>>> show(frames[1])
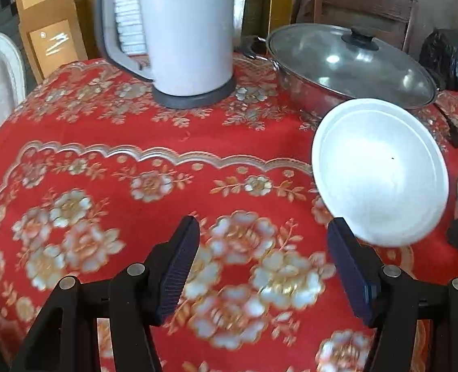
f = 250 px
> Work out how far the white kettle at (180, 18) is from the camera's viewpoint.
The camera sees the white kettle at (180, 18) at a depth of 25.2 cm.
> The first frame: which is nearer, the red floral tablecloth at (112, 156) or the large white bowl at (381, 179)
Comparing how far the red floral tablecloth at (112, 156) and the large white bowl at (381, 179) are from the camera, the nearer is the large white bowl.
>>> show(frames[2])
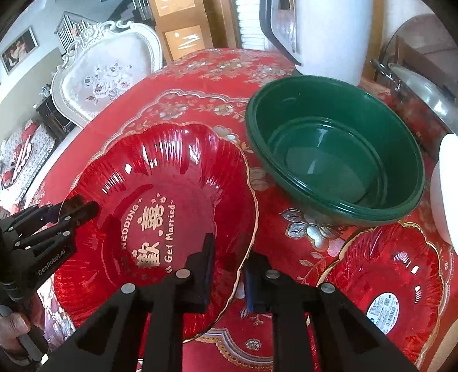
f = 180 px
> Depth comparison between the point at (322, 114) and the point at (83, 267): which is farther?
Of the pair the point at (322, 114) and the point at (83, 267), the one farther out is the point at (322, 114).
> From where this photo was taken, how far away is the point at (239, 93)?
Seen from the camera, the point at (239, 93) lies at a depth of 27.9 cm.
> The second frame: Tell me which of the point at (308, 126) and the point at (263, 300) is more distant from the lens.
Measured from the camera, the farther of the point at (308, 126) and the point at (263, 300) is the point at (308, 126).
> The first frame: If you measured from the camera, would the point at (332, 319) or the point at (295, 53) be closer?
Comparing how far the point at (332, 319) and the point at (295, 53) are from the camera, the nearer is the point at (332, 319).
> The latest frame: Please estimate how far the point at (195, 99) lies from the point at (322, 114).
The segment joining the point at (195, 99) and the point at (322, 114) has a length of 20.6 cm.
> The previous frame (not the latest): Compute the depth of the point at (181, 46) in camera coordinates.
The point at (181, 46) is at a depth of 28.3 cm.
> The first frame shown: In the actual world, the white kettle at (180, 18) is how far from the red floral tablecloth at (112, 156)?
Measured in 3D, the distance from the white kettle at (180, 18) to the red floral tablecloth at (112, 156) is 19.2 cm.
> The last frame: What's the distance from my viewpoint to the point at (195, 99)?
Measured from the camera, the point at (195, 99) is 28.7 cm away.
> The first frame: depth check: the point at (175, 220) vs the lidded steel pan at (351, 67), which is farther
Given the point at (175, 220) and the lidded steel pan at (351, 67), the farther one from the lens is the lidded steel pan at (351, 67).
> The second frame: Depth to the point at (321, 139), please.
Seen from the camera, the point at (321, 139) lies at a depth of 20.0 cm.
